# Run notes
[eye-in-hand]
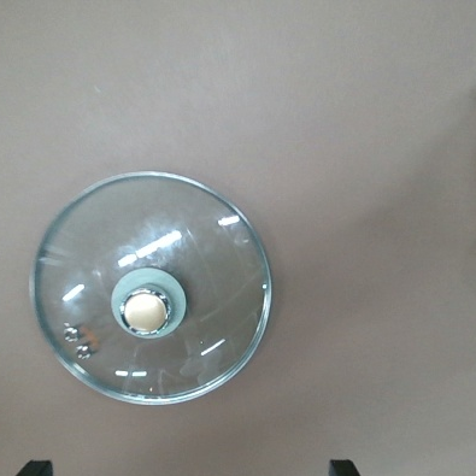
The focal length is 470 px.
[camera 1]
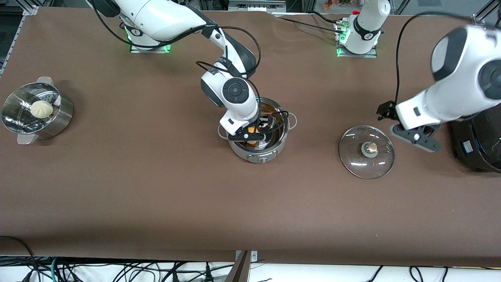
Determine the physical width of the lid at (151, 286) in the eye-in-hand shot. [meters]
0.241
